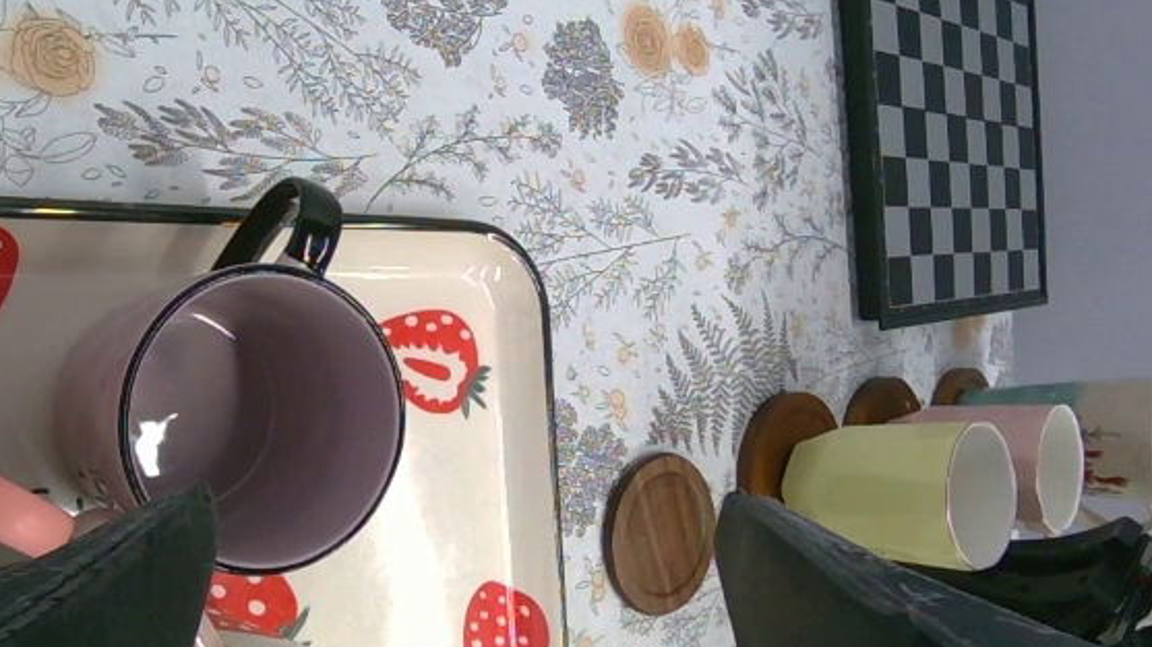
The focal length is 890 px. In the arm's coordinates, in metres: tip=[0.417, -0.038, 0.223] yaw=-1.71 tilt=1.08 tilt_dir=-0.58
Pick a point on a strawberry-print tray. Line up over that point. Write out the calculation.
Strawberry-print tray: pixel (422, 606)
Spot straight below the gripper: (100, 480)
Error right in the image: about 0.141 m
Error up in the image: about -0.059 m
Image right, in the arm's axes = (cos(yaw), sin(yaw)) = (cos(-1.71), sin(-1.71)) = (-0.139, -0.990)
Image up, in the arm's axes = (-sin(yaw), cos(yaw)) = (0.990, -0.139)
Move = error right * image right + error up * image up = 0.141 * (-0.139, -0.990) + (-0.059) * (0.990, -0.139) = (-0.078, -0.131) m
New position = tip + move = (0.417, -0.038) + (-0.078, -0.131) = (0.339, -0.169) m
Length of the move = sqrt((-0.078)^2 + (-0.131)^2) = 0.152 m
Lined up to begin with (within 0.02 m)? 0.152 >= 0.02, so no
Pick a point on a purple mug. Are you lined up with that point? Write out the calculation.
Purple mug: pixel (228, 393)
Spot straight below the gripper: (100, 480)
Error right in the image: about 0.044 m
Error up in the image: about 0.031 m
Image right, in the arm's axes = (cos(yaw), sin(yaw)) = (cos(-1.71), sin(-1.71)) = (-0.139, -0.990)
Image up, in the arm's axes = (-sin(yaw), cos(yaw)) = (0.990, -0.139)
Move = error right * image right + error up * image up = 0.044 * (-0.139, -0.990) + 0.031 * (0.990, -0.139) = (0.025, -0.048) m
New position = tip + move = (0.417, -0.038) + (0.025, -0.048) = (0.442, -0.086) m
Length of the move = sqrt(0.025^2 + (-0.048)^2) = 0.054 m
Lined up (within 0.02 m)? 0.054 >= 0.02, so no
